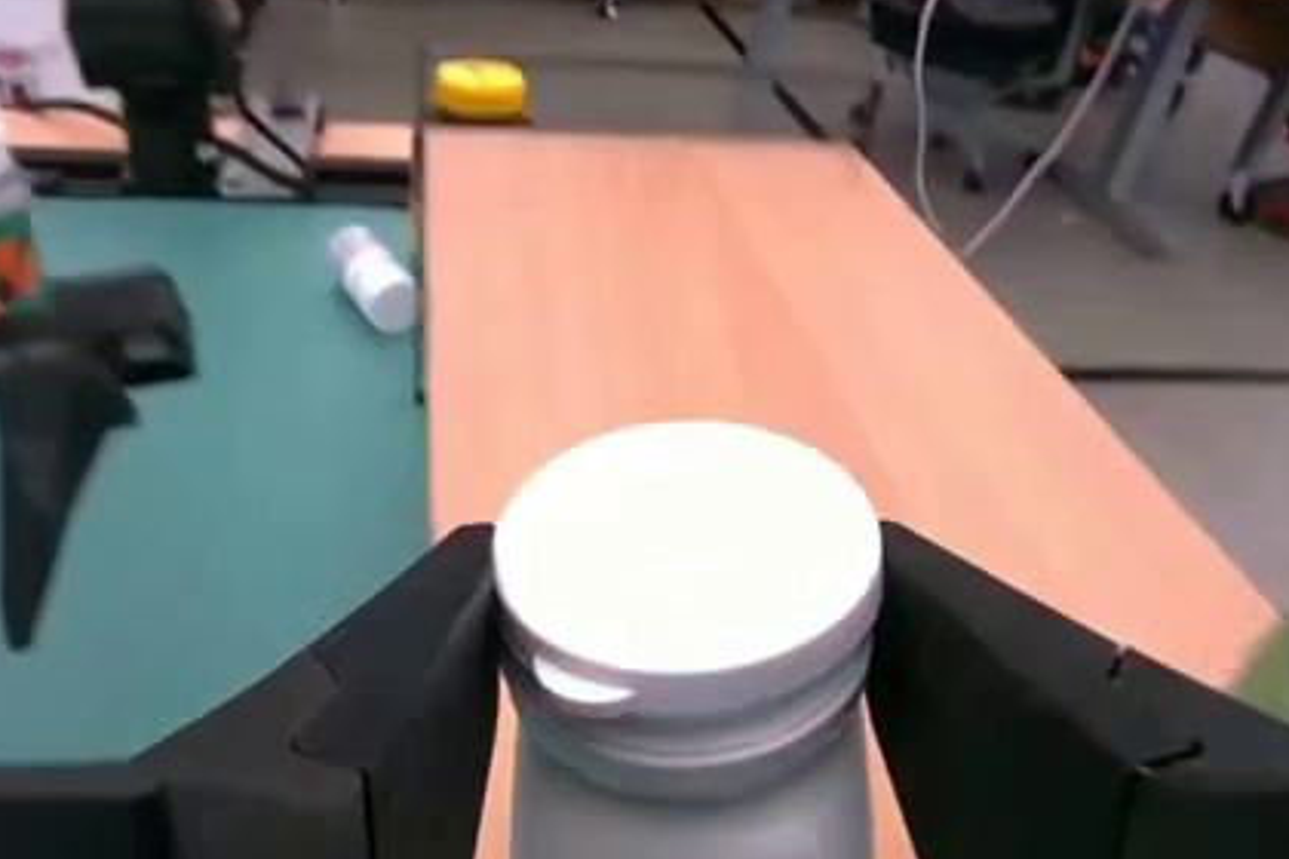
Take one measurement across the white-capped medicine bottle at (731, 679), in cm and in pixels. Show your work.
Actual size ≈ 3.2 cm
Edge pixels: (504, 679), (863, 679)
Apparent size = 863 - 504 = 359 px
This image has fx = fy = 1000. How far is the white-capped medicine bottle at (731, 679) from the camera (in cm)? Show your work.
Depth = focal length × actual size / apparent size = 1000 × 3.2 / 359 = 8.9 cm
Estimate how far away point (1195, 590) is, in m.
0.234
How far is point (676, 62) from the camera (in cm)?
375.9
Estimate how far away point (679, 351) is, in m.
0.299
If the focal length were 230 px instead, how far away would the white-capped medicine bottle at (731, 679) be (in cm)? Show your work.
Depth = focal length × actual size / apparent size = 230 × 3.2 / 359 = 2.1 cm
